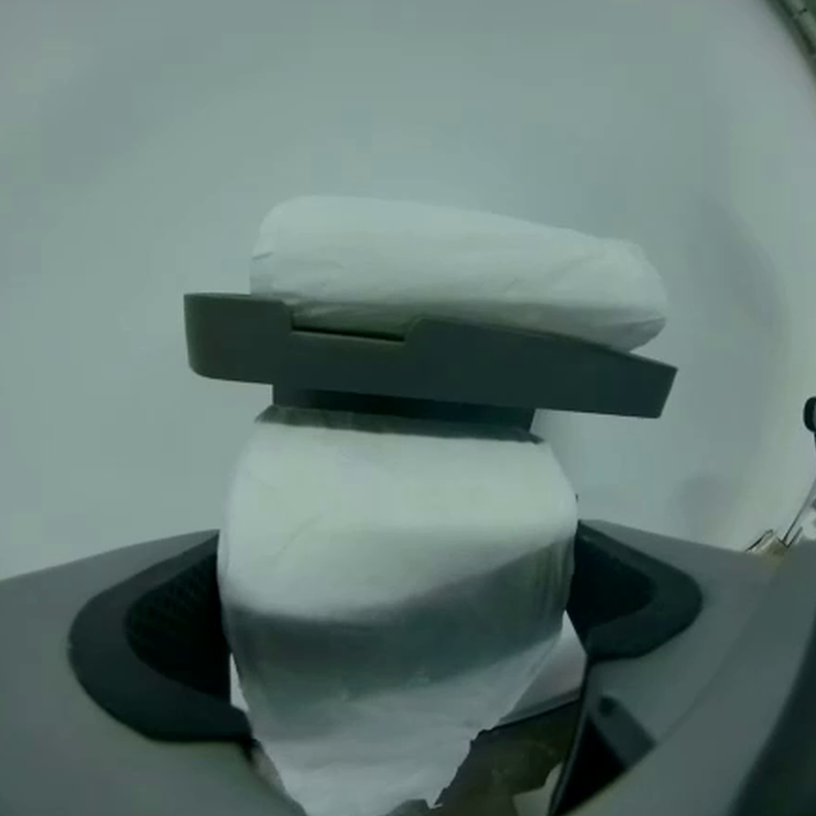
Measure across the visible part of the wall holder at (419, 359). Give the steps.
True size ~ 1.9 cm
Edges: (422, 399), (432, 319)
Size in pixels = sqrt((432 - 422)**2 + (399 - 319)**2) = 81 px
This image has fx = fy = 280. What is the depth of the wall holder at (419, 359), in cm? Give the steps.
Depth = focal length * true size / size in pixels = 280 * 1.9 / 81 = 6.6 cm
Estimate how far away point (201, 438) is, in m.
0.162
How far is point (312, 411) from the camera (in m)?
0.072
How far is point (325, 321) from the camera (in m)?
0.062
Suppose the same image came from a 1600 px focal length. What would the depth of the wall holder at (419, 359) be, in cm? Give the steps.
Depth = focal length * true size / size in pixels = 1600 * 1.9 / 81 = 37.5 cm
